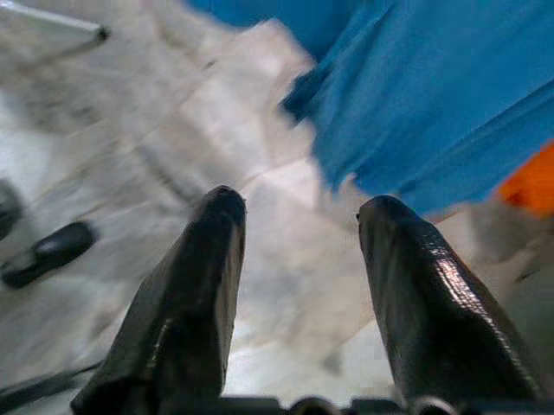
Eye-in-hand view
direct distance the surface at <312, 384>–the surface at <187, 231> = 751mm.
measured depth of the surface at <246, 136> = 876mm.
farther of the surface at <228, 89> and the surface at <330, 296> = The surface at <228, 89>.
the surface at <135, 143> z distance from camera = 817mm.
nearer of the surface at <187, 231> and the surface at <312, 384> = The surface at <187, 231>.
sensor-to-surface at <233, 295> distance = 76mm.
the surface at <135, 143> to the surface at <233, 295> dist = 825mm.
